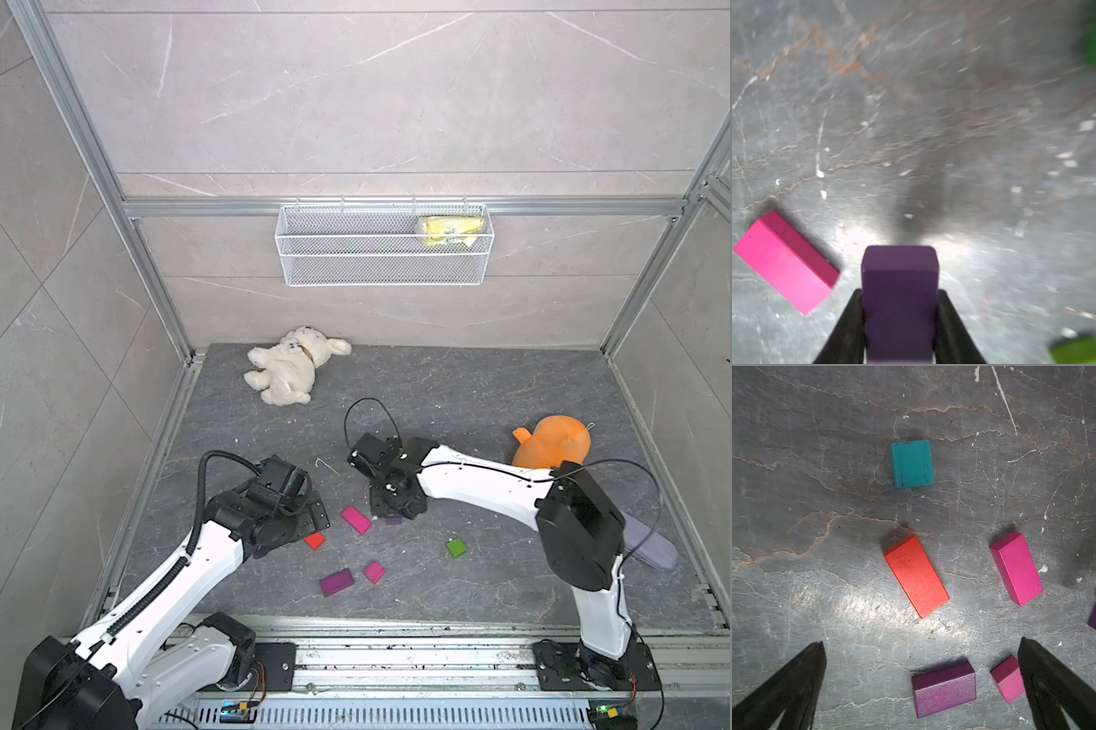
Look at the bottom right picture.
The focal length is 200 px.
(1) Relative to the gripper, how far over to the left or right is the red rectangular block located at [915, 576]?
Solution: Left: 6 millimetres.
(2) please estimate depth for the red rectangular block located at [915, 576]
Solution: ~164 millimetres.
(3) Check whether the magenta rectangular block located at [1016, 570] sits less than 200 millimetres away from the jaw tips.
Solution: Yes.
